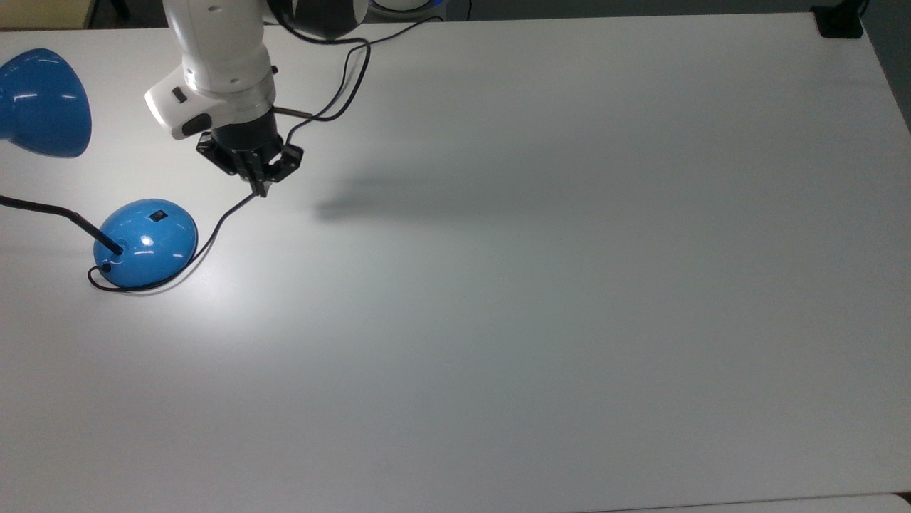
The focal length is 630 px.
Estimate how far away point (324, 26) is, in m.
0.650
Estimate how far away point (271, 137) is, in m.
0.746
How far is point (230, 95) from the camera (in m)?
0.648
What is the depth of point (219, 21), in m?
0.572
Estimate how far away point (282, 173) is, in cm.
80.4
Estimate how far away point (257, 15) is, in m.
0.606
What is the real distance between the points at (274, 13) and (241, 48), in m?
0.069
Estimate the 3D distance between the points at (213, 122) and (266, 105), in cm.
5.9
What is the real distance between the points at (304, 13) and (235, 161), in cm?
22.8
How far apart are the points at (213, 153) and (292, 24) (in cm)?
20.9
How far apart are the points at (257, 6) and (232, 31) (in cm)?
3.9
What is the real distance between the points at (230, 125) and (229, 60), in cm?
10.3
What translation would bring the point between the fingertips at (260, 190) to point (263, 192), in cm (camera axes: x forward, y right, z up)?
-0.9, 0.8, -0.4
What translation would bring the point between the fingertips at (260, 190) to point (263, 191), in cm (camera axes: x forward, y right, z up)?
-1.1, 0.8, -0.2
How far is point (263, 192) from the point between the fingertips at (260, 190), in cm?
1.4
